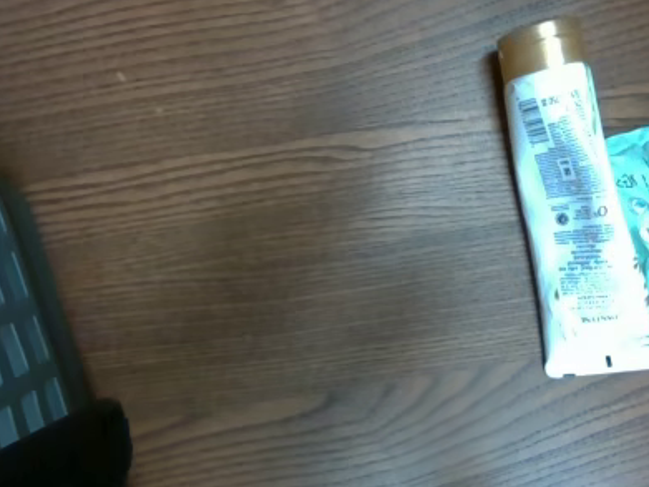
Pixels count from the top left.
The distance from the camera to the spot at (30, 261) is 13.8 in.
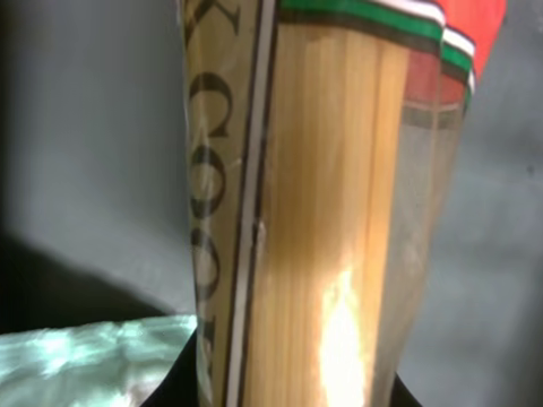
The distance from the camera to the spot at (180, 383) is 2.4 in.
